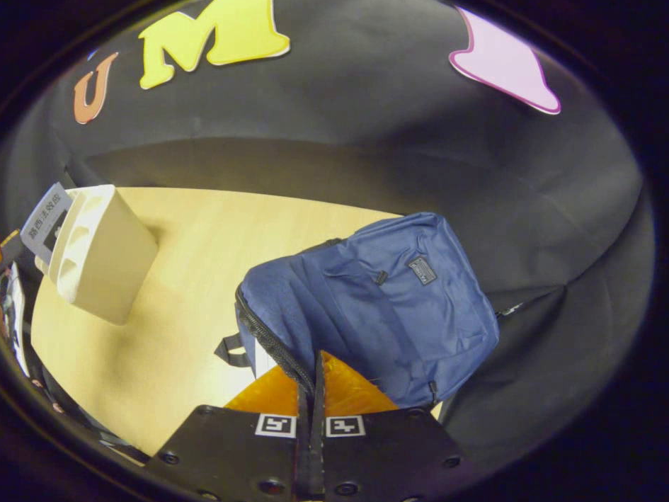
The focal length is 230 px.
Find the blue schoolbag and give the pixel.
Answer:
(384, 301)

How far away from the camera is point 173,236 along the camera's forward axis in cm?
42.9

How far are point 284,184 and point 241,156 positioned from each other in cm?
11.6

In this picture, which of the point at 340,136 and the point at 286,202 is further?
the point at 286,202

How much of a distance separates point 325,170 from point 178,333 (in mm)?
433

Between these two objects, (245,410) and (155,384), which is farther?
(155,384)

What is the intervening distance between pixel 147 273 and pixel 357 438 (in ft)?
1.671

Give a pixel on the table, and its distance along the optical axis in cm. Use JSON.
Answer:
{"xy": [193, 231], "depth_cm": 44.1}

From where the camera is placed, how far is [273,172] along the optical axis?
0.444 meters

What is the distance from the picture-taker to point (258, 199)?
1.660ft

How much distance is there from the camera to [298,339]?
0.134 metres

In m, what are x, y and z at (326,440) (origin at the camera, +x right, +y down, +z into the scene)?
(0.000, 0.069, 0.052)

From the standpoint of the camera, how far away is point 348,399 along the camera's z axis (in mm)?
85

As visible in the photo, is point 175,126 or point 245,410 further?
point 175,126

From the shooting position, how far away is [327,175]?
1.422ft

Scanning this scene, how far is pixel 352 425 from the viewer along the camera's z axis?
60mm

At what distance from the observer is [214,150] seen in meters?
0.391

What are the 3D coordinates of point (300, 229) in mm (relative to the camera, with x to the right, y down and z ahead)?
(-67, -50, 462)

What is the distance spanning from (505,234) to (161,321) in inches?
28.48
